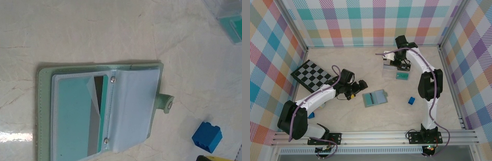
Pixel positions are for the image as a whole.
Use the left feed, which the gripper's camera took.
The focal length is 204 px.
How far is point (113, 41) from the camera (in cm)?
20.0
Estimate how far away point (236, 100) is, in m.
0.440
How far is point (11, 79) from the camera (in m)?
0.154
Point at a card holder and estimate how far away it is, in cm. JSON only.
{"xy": [42, 120], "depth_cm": 17.4}
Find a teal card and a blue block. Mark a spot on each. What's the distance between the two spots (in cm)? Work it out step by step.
Teal card: pixel (71, 120), depth ≈ 18.6 cm
Blue block: pixel (207, 137), depth ≈ 35.4 cm
Gap in the image plane ≈ 22.7 cm
Depth gap = 35.4 - 18.6 = 16.8 cm
Distance = sqrt(gap in the image plane^2 + depth gap^2) = sqrt(22.7^2 + 16.8^2) = 28.2 cm
